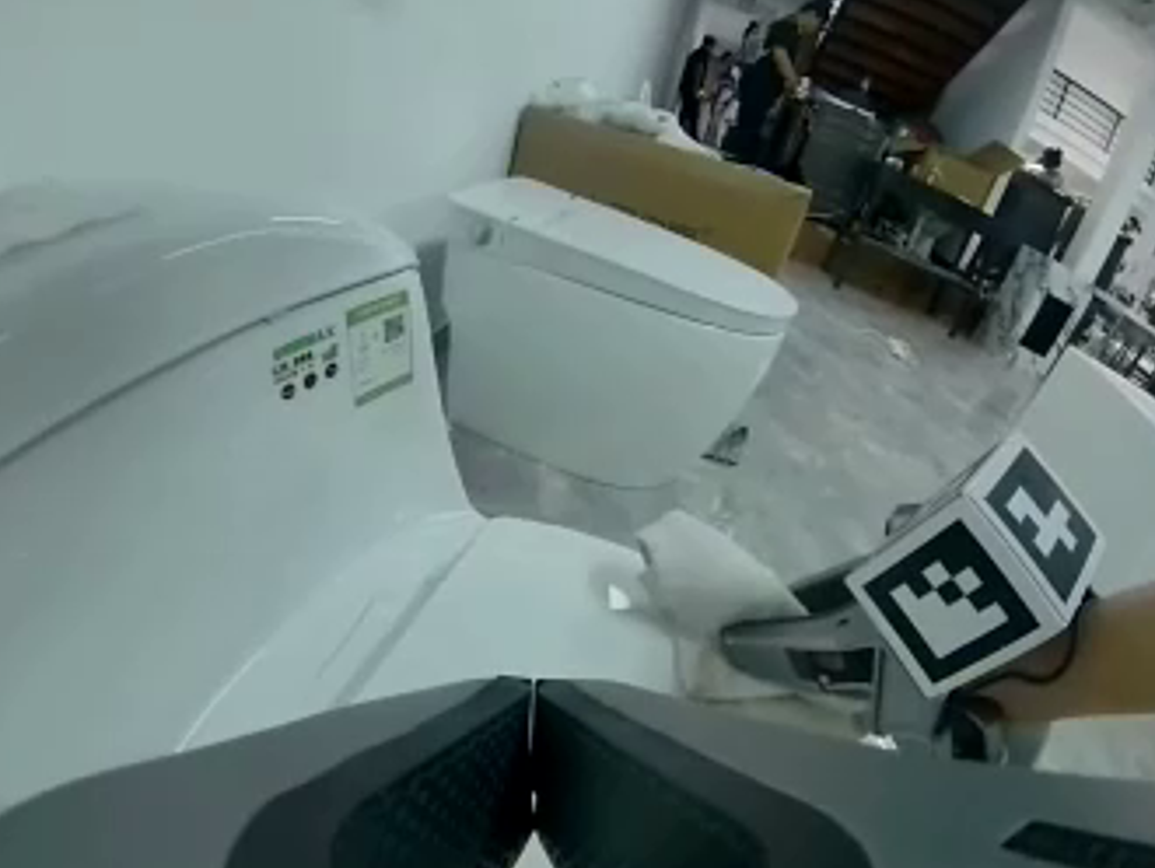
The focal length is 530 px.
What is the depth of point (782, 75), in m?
3.355
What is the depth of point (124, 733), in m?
0.202
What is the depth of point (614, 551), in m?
0.378
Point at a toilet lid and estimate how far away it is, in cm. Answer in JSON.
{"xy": [544, 229], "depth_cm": 92.7}
